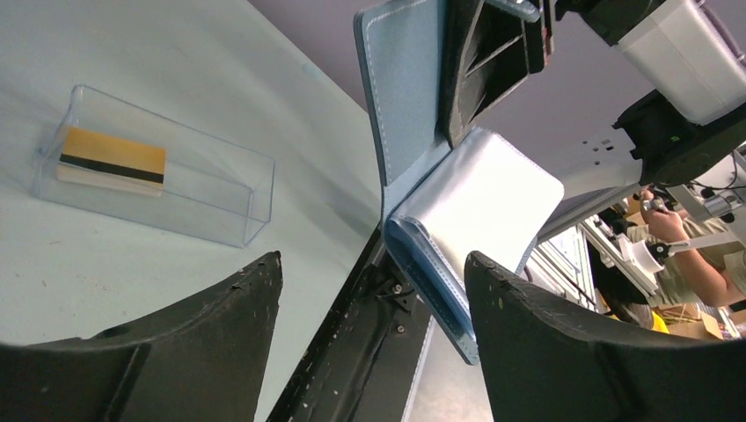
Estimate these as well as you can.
Straight-line range from the fingertips to the orange-gold plastic credit card at pixel (110, 158): 350 mm.
